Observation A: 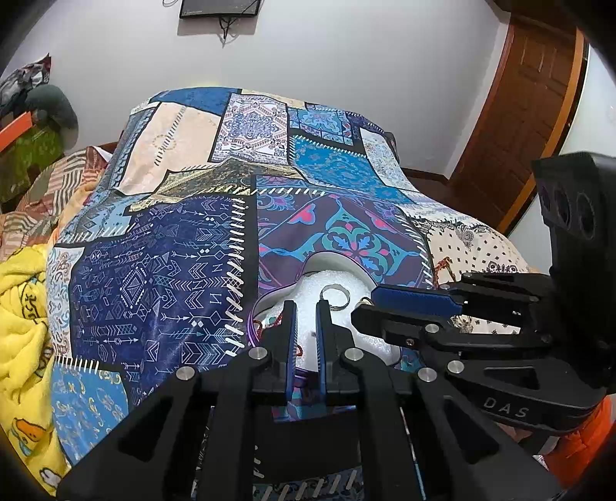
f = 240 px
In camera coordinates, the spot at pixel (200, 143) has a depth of 43 cm.
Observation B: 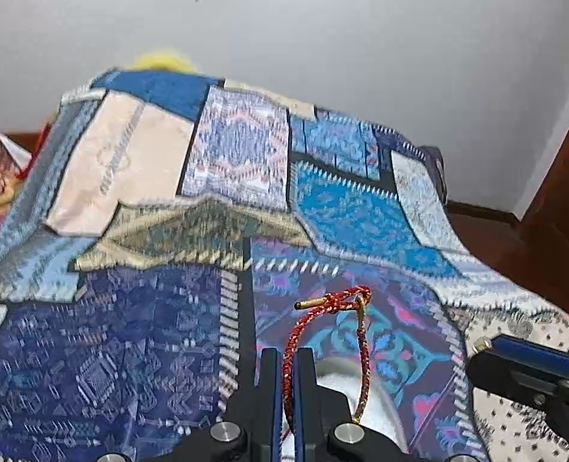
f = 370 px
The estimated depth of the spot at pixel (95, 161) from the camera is 47 cm.
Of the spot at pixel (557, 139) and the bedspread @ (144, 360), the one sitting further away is the spot at pixel (557, 139).
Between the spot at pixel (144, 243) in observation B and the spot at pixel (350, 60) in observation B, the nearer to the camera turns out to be the spot at pixel (144, 243) in observation B.
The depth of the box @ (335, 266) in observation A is 18 cm.
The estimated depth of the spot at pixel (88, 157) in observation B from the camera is 46 cm.
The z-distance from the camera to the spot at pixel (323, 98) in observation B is 146 cm.
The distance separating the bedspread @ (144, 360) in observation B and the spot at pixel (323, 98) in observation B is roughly 142 cm.
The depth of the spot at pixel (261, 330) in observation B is 26 cm.
